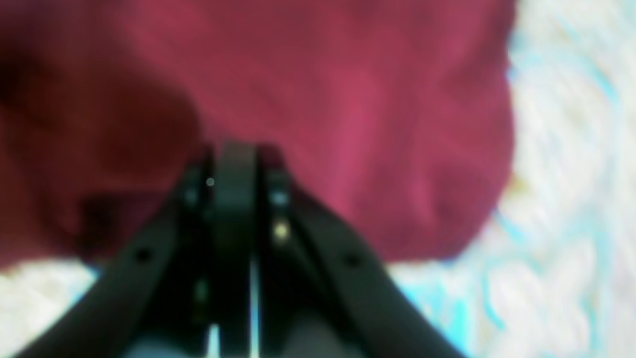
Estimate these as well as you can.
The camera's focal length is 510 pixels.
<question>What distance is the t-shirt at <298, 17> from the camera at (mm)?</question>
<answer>185 millimeters</answer>
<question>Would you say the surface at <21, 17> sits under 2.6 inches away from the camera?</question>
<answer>No</answer>
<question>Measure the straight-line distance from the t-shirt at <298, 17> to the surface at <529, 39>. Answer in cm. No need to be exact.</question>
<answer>11 centimeters</answer>
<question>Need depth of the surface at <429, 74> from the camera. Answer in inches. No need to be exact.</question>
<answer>8 inches</answer>
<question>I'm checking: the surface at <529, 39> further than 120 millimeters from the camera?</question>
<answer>Yes</answer>
